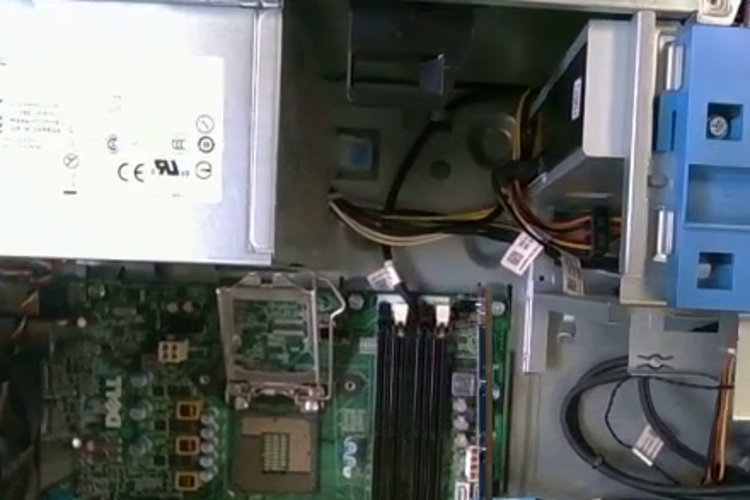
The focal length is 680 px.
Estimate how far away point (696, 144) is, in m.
0.193
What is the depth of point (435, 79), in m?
0.203
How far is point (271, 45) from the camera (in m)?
0.199
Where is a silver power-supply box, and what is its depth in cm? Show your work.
Pixel: (65, 108)
Edges: (79, 259), (86, 1)
Apparent size = √((86 - 79)² + (259 - 1)²) = 258 px
Actual size ≈ 7.5 cm
Depth = focal length · actual size / apparent size = 680 · 7.5 / 258 = 19.8 cm
